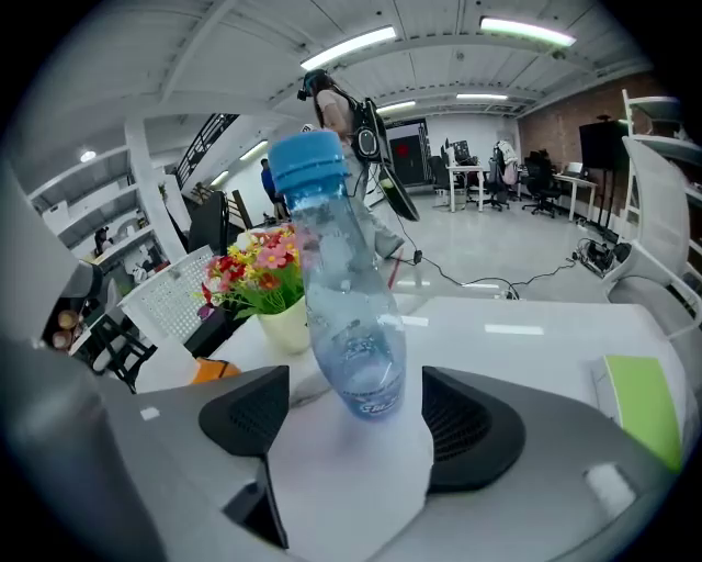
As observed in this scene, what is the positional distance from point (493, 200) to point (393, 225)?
2.09m

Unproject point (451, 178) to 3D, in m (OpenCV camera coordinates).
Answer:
(1.599, -1.740, 2.135)

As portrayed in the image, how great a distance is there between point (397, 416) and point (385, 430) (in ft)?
0.07

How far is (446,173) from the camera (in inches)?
87.42

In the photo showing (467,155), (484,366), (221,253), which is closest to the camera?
(484,366)

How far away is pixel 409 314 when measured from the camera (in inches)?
10.73

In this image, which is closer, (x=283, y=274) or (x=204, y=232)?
(x=283, y=274)

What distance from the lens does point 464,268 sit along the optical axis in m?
1.08

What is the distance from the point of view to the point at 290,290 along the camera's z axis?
23.0 centimetres

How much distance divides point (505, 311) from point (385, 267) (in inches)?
44.79

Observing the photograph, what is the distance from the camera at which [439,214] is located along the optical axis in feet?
7.98

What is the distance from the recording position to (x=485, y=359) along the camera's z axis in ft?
0.56

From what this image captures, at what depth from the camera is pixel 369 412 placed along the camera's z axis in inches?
4.94

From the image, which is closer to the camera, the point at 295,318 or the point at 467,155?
the point at 295,318

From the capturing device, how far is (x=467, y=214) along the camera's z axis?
2.20 m

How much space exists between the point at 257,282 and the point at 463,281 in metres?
1.15

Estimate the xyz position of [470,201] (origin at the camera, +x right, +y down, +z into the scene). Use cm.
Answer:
(263.2, -190.2, 297.6)
